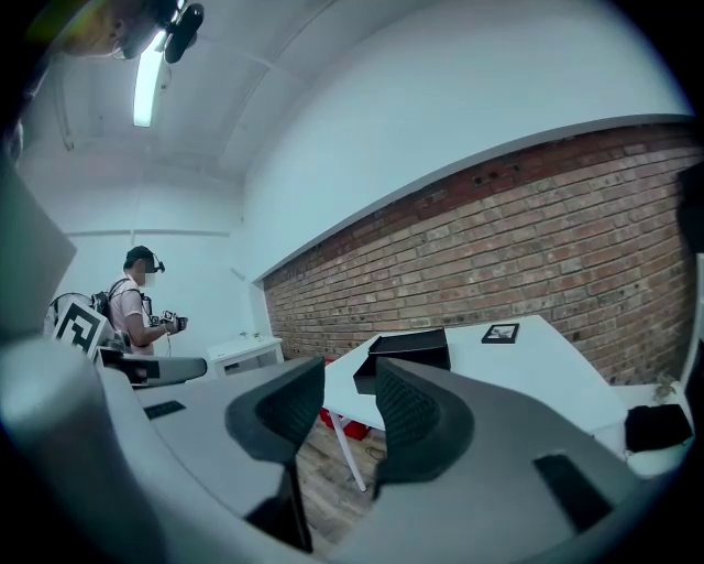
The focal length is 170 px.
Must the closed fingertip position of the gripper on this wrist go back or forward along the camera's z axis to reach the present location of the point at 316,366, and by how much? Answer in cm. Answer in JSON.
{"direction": "back", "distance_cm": 2.0}

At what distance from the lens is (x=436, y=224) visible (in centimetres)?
72.2

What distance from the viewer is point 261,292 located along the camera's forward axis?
6.437ft

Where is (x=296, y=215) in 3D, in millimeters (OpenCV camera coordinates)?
(-443, -476, 1177)

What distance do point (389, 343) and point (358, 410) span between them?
25.7cm

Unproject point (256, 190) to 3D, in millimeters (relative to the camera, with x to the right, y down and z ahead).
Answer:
(-1186, -1067, 1703)

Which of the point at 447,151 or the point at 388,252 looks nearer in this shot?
the point at 447,151

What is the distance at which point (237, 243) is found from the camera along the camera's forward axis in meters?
1.898

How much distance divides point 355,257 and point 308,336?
0.856 meters

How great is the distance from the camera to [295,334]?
1.546 metres

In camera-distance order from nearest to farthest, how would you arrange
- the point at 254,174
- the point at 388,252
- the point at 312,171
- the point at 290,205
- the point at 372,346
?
the point at 372,346 < the point at 388,252 < the point at 312,171 < the point at 290,205 < the point at 254,174

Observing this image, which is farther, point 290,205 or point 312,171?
point 290,205

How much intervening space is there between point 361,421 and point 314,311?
110.0cm

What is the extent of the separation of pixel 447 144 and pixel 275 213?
4.627 ft

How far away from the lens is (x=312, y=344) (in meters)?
1.370

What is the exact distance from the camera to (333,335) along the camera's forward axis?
3.923 ft

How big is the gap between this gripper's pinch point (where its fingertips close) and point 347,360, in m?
0.604

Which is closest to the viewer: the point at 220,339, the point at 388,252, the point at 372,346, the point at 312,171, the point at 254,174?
the point at 372,346

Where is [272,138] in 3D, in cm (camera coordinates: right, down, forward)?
(-97.2, -164.7, 148.9)

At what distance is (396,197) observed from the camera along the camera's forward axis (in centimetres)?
76.3

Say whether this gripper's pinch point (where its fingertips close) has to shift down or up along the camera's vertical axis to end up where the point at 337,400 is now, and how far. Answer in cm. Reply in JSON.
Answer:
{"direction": "down", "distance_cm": 26.4}

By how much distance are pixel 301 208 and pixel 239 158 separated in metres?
1.758

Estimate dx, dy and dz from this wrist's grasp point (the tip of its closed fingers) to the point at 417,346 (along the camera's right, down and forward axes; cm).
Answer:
(19.2, 14.8, 34.6)

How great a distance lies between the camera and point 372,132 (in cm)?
72.6

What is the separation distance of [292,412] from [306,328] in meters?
1.460

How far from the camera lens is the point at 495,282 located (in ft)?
1.889
